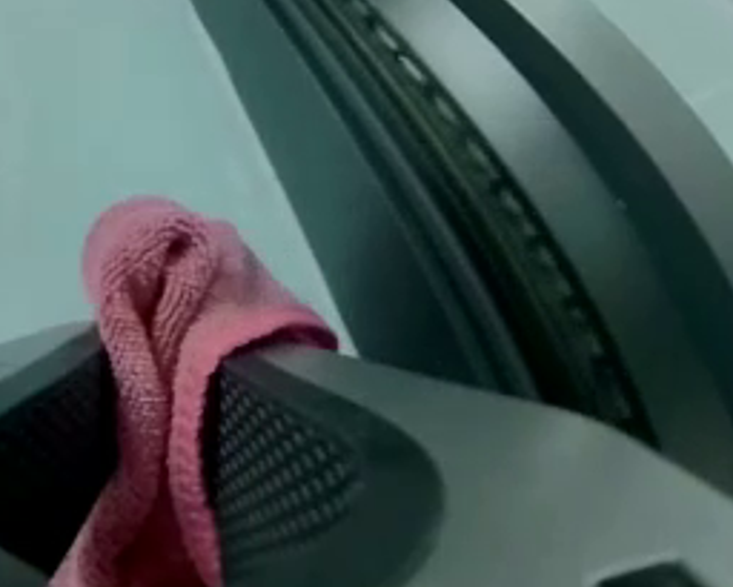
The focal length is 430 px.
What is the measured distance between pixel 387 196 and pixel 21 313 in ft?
0.400

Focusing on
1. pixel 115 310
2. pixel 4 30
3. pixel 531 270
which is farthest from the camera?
pixel 4 30

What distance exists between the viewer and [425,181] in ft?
0.391

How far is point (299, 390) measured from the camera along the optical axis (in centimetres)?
8.8

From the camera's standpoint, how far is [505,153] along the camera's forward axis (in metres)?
0.107

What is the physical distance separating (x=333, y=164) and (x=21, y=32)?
172mm

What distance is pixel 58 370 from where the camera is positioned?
7.5cm

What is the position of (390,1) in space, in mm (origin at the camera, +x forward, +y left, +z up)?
(113, -14, 82)

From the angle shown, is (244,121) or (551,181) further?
(244,121)

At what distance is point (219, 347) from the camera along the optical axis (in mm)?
99

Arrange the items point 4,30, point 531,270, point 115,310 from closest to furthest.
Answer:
point 115,310 → point 531,270 → point 4,30

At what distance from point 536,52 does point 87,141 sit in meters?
0.164

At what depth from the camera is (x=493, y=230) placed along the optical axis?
0.366 ft

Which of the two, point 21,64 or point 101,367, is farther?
point 21,64

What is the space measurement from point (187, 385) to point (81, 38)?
177 mm

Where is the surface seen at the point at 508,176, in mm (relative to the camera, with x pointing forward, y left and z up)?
(107, -34, 25)

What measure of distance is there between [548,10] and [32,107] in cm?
20.3

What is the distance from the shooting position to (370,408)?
0.083 meters

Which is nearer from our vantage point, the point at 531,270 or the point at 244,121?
the point at 531,270

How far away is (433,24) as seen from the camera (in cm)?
11.3

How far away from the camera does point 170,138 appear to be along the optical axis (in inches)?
6.26

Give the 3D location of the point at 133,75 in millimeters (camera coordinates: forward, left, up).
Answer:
(160, 102, 96)

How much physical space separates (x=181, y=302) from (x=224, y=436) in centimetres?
3.5
